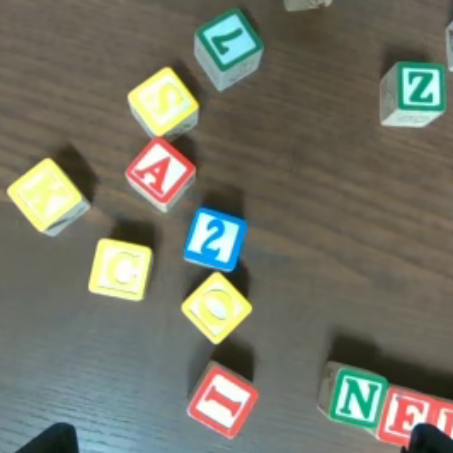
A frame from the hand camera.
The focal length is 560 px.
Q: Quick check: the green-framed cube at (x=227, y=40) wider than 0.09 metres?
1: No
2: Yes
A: 1
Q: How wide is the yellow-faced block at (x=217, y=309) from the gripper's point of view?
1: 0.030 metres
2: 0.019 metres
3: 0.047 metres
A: 1
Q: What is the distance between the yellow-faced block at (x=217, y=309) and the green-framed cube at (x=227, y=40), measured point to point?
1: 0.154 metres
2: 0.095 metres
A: 1
